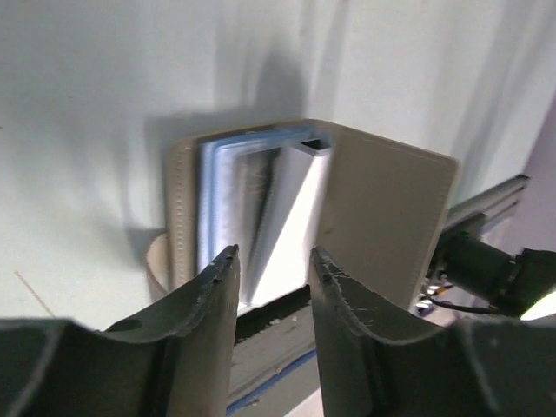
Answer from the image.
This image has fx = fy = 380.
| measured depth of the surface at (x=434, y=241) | 17.8 centimeters |
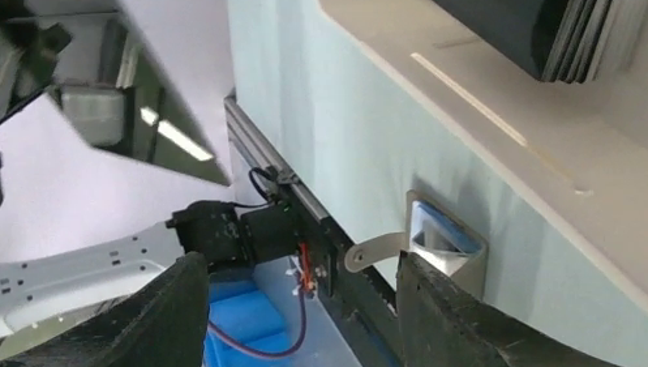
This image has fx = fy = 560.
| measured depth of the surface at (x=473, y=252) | 34.2 centimeters |
